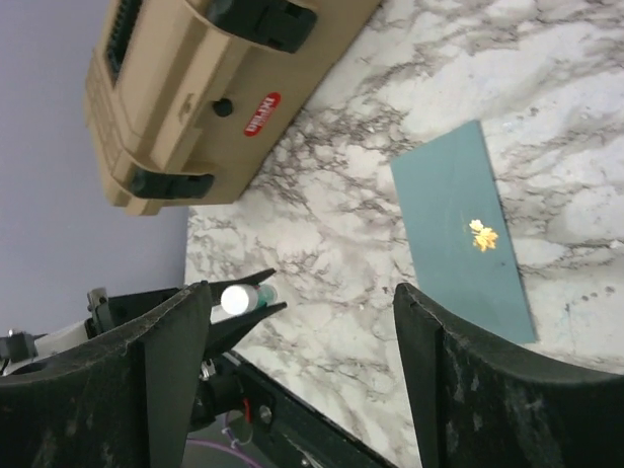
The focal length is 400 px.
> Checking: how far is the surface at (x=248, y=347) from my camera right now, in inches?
27.4
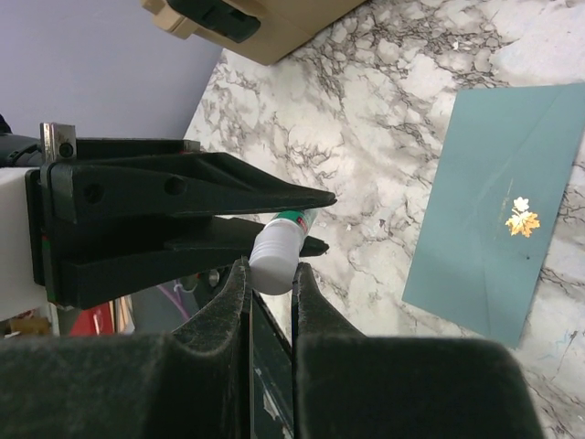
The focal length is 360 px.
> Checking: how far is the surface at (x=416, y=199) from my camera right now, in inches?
14.8
